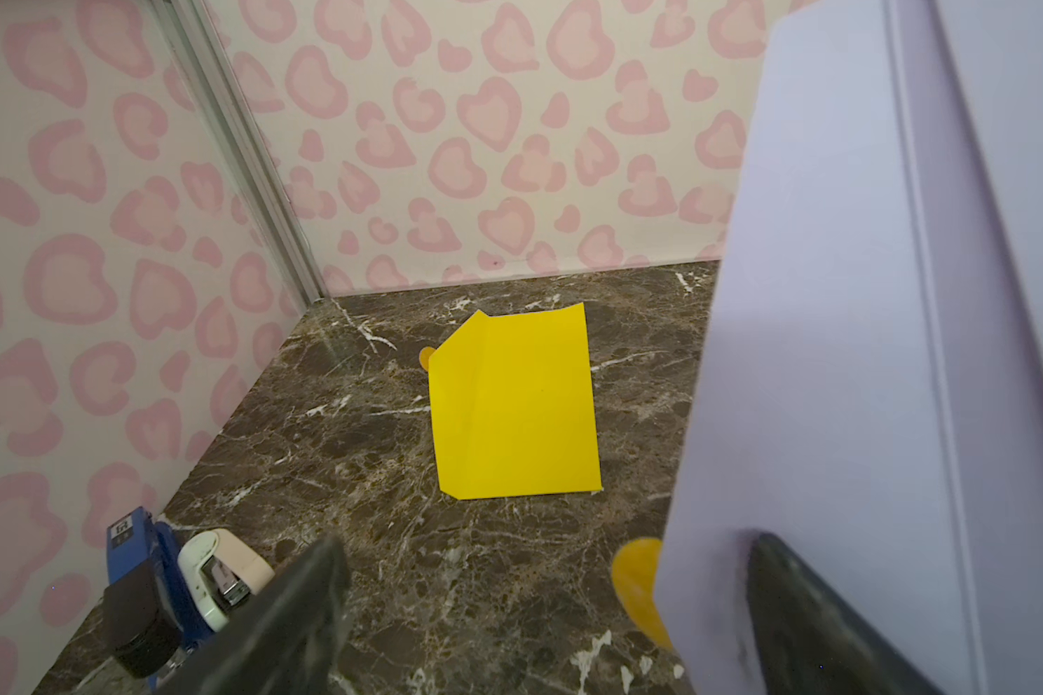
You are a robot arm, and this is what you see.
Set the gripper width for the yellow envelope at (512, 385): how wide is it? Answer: Approx. 0.142 m
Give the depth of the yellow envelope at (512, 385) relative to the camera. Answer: Approx. 0.450 m
